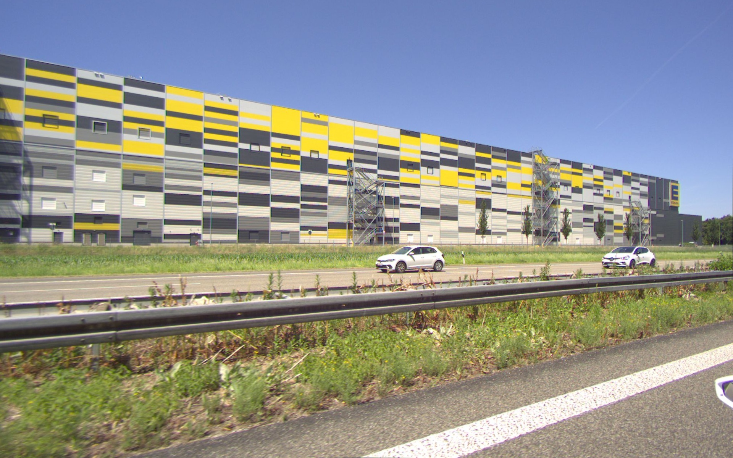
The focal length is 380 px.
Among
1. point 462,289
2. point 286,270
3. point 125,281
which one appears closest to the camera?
point 462,289

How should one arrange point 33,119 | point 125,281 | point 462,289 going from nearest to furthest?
point 462,289, point 125,281, point 33,119

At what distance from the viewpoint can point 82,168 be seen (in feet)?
203

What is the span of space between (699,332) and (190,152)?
7643 cm

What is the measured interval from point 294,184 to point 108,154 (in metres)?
32.7

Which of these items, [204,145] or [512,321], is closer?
[512,321]

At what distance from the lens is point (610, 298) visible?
8.05 m

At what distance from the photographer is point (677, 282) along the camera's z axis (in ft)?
31.9

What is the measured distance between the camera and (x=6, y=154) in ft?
188

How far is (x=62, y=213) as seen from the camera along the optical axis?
199ft

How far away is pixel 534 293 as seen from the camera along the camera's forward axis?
688 cm

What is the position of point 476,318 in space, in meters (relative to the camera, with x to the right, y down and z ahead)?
(1.71, 1.33, 6.03)

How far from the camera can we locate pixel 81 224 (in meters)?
61.8

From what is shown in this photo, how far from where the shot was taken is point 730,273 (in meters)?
11.5

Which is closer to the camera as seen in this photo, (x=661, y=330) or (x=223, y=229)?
(x=661, y=330)

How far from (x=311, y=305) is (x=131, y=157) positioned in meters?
74.1

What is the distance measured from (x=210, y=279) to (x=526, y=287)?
11.8m

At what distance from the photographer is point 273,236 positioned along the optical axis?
77.5 m

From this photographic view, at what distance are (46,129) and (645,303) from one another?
79218 mm

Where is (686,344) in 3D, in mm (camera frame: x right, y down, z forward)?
(4528, 1539, 5366)

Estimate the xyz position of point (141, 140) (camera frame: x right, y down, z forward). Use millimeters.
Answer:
(-40061, -15523, 66230)

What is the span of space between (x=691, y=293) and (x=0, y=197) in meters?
80.0

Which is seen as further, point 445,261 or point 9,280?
point 445,261
